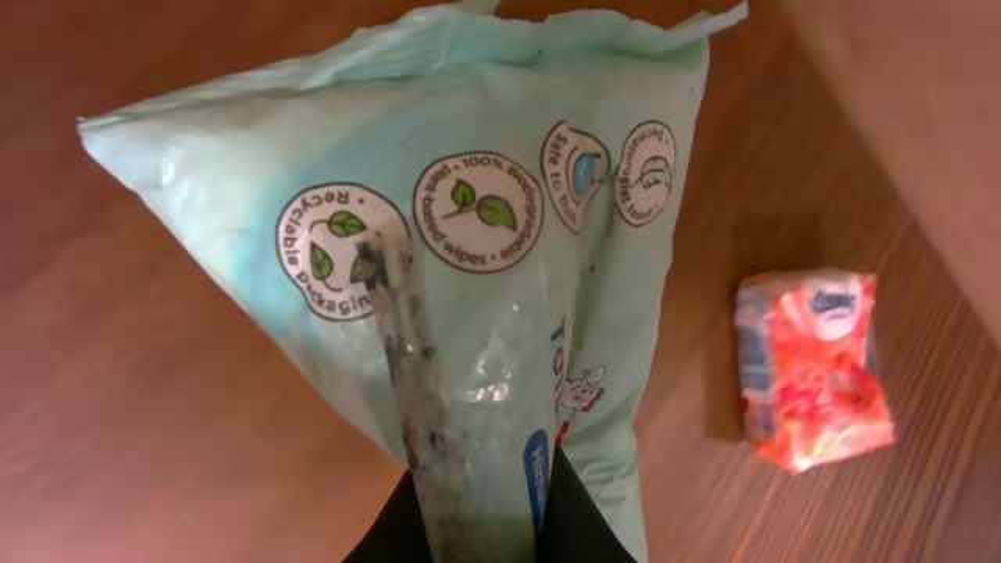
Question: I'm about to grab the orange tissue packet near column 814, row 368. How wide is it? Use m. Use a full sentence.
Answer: The physical width of the orange tissue packet near column 814, row 368 comes out to 0.053 m.

